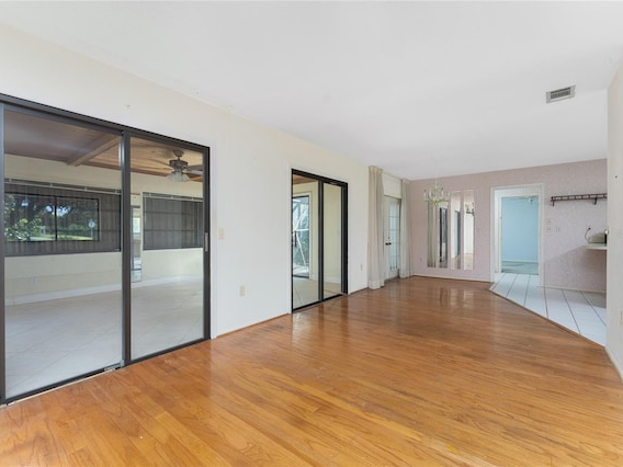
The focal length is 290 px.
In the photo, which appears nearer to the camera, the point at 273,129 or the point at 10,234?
the point at 10,234

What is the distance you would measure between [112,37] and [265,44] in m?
1.08

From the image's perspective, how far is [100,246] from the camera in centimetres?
280

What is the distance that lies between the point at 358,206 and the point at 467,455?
4.55 metres

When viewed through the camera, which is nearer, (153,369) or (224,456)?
(224,456)

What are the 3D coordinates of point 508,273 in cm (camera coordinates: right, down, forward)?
(534, 109, 808)

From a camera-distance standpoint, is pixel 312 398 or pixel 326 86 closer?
pixel 312 398

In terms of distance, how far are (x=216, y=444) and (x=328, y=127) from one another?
350 centimetres

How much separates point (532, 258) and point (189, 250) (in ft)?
40.7

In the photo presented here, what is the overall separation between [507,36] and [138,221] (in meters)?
3.35

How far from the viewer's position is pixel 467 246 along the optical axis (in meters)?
7.14

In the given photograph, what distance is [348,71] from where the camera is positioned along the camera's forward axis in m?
2.48

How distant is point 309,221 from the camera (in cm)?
545

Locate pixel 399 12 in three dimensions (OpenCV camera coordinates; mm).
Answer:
(541, -1363, 1811)

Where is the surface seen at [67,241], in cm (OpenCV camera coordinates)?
(-246, 8, 288)

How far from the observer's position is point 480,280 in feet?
22.7

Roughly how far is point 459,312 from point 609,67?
3.13 m

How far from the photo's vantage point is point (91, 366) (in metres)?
2.44

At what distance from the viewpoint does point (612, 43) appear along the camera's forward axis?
7.16 feet

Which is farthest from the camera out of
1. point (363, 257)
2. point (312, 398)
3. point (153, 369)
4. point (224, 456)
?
point (363, 257)

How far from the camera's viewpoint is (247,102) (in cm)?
307

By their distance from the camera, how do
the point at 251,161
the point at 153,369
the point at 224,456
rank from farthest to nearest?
the point at 251,161 → the point at 153,369 → the point at 224,456

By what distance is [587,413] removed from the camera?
1910 millimetres
